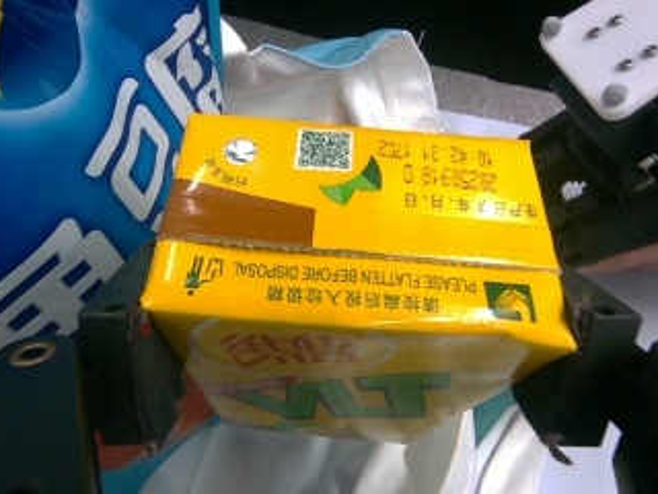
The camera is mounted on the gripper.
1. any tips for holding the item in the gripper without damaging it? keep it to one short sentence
grip it gently by its sides so it doesn't get crushed or leak.
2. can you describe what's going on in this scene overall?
a gripper with dark jaws is holding a yellow box with chinese text, a qr code and a brown stripe on it. behind it there's a blue package with big white characters on the left and some shiny white and teal material. part of some dark equipment with a white plate shows at the upper right.
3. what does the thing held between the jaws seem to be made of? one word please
cardboard
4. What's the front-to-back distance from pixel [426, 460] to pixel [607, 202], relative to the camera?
The range offset of pixel [607, 202] beyond pixel [426, 460] is 0.031 metres.
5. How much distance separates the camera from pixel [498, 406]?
Pixel [498, 406] sits 0.205 metres from the camera.
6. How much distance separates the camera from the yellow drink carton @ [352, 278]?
The yellow drink carton @ [352, 278] appears at a camera distance of 0.060 metres.
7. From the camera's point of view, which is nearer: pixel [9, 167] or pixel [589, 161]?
Checking pixel [9, 167] against pixel [589, 161], the one with less depth is pixel [9, 167].
